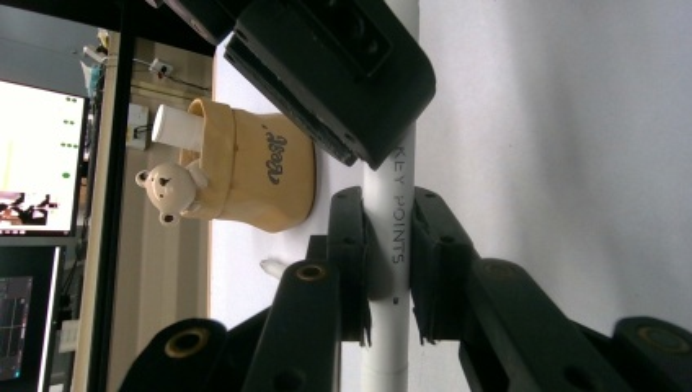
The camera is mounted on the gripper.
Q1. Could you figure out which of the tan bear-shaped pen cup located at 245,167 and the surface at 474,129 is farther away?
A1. The tan bear-shaped pen cup located at 245,167

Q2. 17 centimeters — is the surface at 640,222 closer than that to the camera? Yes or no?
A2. Yes

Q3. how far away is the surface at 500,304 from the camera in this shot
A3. About 6.2 centimeters

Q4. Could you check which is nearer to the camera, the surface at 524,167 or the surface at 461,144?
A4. The surface at 524,167

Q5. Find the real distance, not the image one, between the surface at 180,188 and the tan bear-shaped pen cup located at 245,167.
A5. About 4.0 centimeters

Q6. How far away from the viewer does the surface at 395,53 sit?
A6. About 7.0 centimeters

